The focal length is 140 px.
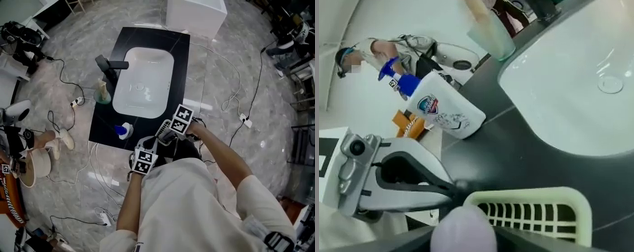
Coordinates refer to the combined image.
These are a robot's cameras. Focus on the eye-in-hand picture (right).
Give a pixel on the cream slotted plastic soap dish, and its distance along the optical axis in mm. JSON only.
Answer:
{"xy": [527, 197], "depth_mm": 95}

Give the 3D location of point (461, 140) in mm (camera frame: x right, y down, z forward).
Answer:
(-28, 26, 248)

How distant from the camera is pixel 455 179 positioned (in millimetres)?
198

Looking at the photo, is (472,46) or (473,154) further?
(472,46)

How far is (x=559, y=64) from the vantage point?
0.687 feet

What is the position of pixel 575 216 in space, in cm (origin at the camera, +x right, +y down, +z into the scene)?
(6.9, 5.7, 6.8)

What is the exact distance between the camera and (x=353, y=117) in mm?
3013

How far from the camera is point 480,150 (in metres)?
0.195

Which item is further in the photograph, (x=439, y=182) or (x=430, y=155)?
(x=430, y=155)

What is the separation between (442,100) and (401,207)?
141 millimetres

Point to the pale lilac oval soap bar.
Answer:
[461, 251]

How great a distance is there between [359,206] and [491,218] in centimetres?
13.9

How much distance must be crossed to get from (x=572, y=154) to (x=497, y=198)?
7.7 cm

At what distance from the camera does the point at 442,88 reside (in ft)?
0.599

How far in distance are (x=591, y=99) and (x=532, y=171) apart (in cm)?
10.9

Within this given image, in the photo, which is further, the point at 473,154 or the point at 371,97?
the point at 371,97

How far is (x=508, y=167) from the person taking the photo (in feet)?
0.470

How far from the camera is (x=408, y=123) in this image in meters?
2.949

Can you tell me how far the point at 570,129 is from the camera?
129 mm
